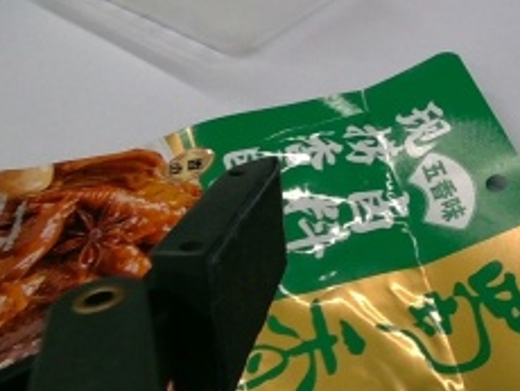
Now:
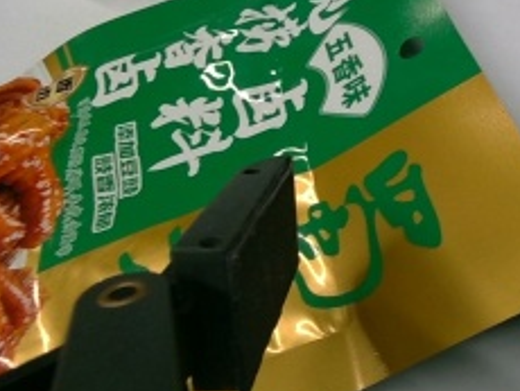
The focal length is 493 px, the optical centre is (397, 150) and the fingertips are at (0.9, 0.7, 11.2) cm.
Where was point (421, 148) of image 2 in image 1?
[513, 261]
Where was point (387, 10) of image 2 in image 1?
[473, 149]
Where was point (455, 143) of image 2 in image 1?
out of view
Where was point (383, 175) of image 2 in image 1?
[484, 277]
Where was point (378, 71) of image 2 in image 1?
[470, 196]
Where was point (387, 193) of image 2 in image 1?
[489, 291]
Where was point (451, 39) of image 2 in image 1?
out of view
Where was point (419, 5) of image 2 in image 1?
[500, 151]
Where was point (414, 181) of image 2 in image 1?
[510, 286]
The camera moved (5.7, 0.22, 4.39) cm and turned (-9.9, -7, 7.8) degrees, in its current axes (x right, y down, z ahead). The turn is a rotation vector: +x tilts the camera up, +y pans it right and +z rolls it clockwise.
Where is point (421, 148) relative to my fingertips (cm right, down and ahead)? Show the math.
Same point in image 1: (513, 261)
Lens distortion: small
Corrected for the turn = (513, 261) rotated by (9.9, 7, -7.8) degrees = (584, 156)
Parallax in x = 584 − 421 = 163 px
Pixels from centre = 584 − 397 = 187 px
Depth = (focal length × move right − pixels from centre × move ahead) ÷ parallax = (493 × 5.7 − 187 × 4.39) ÷ 163 = (2810.1 − 820.93) ÷ 163 = 1989.17 ÷ 163 = 12.2 cm
Right of the camera = (x − centre x) × depth ÷ focal length = (421 − 397) × 12.2 ÷ 493 = 0.6 cm
Down from the camera = (y − centre y) × depth ÷ focal length = (148 − 150) × 12.2 ÷ 493 = 0.0 cm
From the fingertips = (right, down, depth) − fingertips = (0.6, 0.0, 12.2) − (0.9, 0.7, 11.2) = (-0.3, -0.7, 1.0) cm
Is that point where the fingertips would close? maybe
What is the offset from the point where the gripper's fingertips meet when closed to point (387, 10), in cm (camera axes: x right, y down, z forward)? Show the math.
Same point in image 1: (473, 149)
Lens distortion: small
Corrected for the turn = (473, 149) rotated by (9.9, 7, -7.8) degrees = (531, 47)
Parallax in x = 531 − 387 = 144 px
Pixels from centre = 531 − 397 = 134 px
Depth = (focal length × move right − pixels from centre × move ahead) ÷ parallax = (493 × 5.7 − 134 × 4.39) ÷ 144 = (2810.1 − 588.26) ÷ 144 = 2221.84 ÷ 144 = 15.4 cm
Right of the camera = (x − centre x) × depth ÷ focal length = (387 − 397) × 15.4 ÷ 493 = -0.3 cm
Down from the camera = (y − centre y) × depth ÷ focal length = (10 − 150) × 15.4 ÷ 493 = -4.4 cm
From the fingertips = (right, down, depth) − fingertips = (-0.3, -4.4, 15.4) − (0.9, 0.7, 11.2) = (-1.2, -5.1, 4.2) cm
Is that point where the fingertips would close? no
